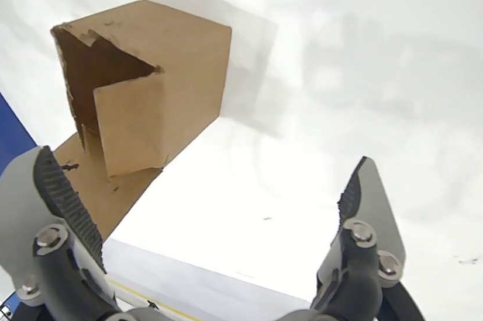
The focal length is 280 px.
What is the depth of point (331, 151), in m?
0.216
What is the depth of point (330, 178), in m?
0.232
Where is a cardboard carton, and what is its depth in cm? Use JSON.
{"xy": [118, 150], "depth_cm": 16.6}
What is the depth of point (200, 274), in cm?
226.6
